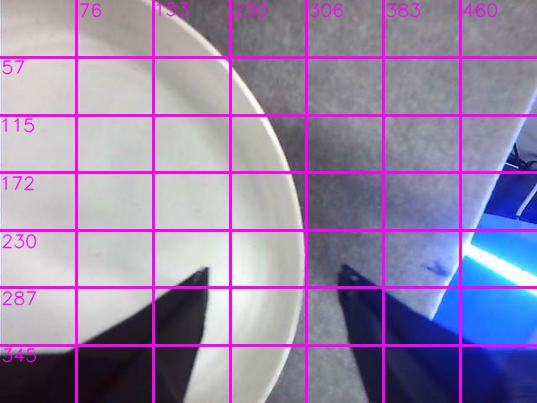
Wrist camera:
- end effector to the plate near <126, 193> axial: 51 mm.
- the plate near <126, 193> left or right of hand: Left.
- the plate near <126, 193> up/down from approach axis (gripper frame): Up by 17 mm.
